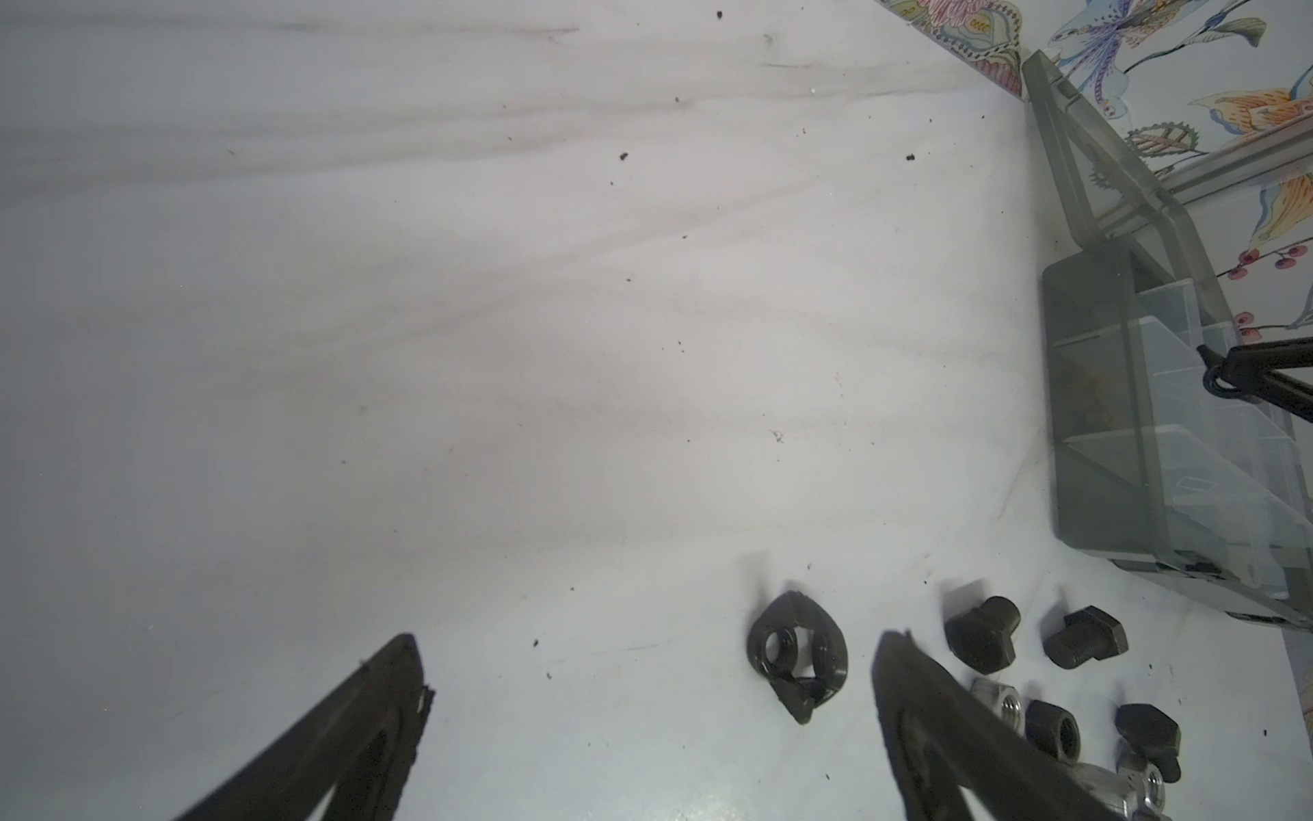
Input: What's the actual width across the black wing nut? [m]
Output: 0.033 m
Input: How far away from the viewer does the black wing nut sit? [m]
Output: 0.178 m
